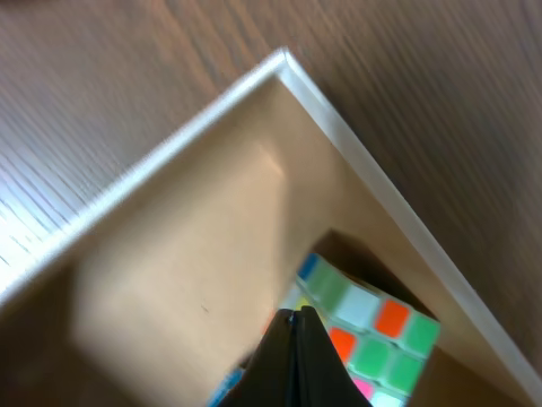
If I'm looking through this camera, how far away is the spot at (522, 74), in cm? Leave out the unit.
23
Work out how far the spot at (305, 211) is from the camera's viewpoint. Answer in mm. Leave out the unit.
207
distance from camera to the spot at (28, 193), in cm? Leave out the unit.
18
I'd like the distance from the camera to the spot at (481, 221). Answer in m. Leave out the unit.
0.24
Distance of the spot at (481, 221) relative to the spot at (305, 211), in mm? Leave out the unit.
125
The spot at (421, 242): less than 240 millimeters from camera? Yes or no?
Yes
